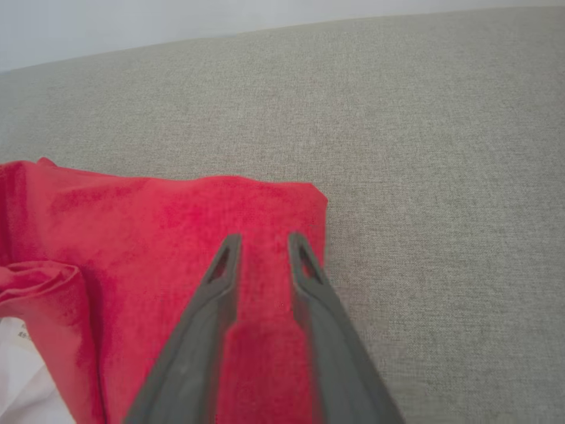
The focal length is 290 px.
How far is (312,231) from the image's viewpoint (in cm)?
15.0

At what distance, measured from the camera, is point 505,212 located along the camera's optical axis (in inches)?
6.70

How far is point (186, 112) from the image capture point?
0.846 ft

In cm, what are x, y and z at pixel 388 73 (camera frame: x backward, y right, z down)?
(-25.5, 9.0, -11.7)

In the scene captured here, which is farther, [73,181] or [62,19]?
[62,19]

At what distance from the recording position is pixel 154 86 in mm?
293

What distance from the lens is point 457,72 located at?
0.246 m

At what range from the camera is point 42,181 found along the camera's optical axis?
0.160 metres

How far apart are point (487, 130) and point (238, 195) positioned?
7.06 inches

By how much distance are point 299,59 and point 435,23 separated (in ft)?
0.488

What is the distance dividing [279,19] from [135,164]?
1.294ft

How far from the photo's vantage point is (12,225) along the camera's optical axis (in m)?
0.152

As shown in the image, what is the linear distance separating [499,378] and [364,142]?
0.518ft

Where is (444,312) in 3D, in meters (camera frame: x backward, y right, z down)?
(-0.147, 0.083, 0.052)

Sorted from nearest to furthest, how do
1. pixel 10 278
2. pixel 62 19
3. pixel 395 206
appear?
pixel 10 278 → pixel 395 206 → pixel 62 19

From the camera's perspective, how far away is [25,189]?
0.524 feet

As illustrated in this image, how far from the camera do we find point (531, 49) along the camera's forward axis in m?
0.261

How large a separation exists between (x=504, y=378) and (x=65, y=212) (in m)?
0.238

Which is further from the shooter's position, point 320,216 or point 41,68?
point 41,68

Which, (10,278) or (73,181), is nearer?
(10,278)

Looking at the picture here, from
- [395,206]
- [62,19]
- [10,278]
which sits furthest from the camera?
[62,19]

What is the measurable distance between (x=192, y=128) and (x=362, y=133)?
136 mm

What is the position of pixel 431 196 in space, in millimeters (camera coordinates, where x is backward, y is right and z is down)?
(-181, 91, -9)
